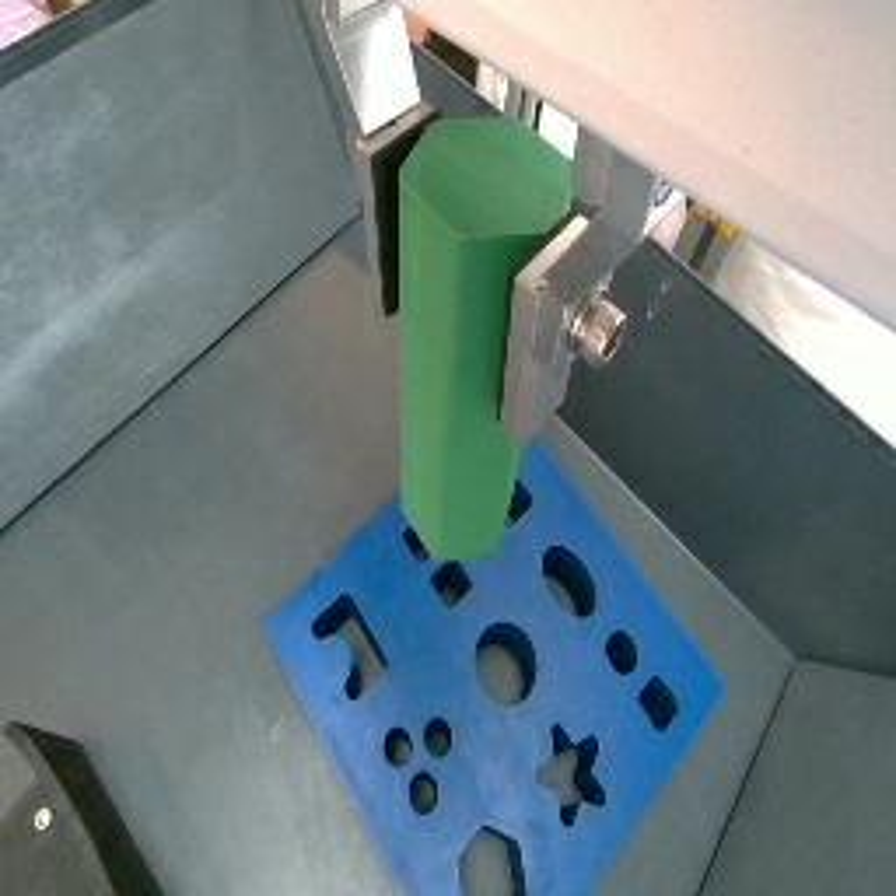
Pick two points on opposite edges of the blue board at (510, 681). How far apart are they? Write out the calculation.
Actual span ≈ 23.0 cm
Edges: (351, 801), (642, 583)
Apparent span = √((642 - 351)² + (801 - 583)²) = 364 px
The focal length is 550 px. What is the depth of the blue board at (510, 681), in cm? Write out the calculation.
Distance from the camera = focal length × actual span / apparent span = 550 × 23.0 / 364 = 34.8 cm
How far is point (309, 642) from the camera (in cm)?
37.2
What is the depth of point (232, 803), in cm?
37.8
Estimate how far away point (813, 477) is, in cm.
36.8
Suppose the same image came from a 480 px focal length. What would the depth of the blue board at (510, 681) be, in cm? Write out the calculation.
Distance from the camera = focal length × actual span / apparent span = 480 × 23.0 / 364 = 30.3 cm
